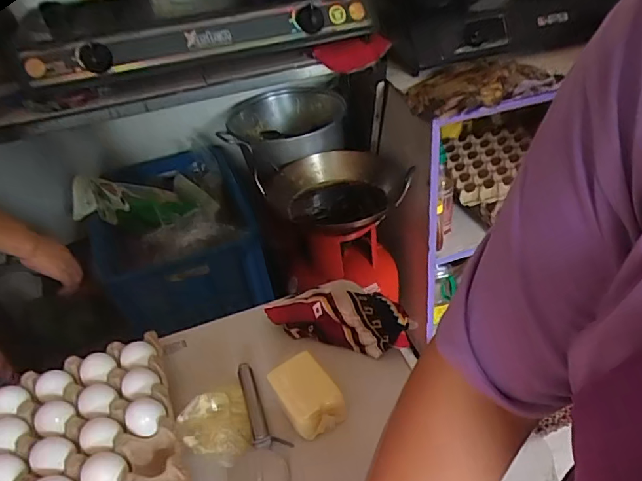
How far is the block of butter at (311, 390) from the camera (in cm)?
56.0
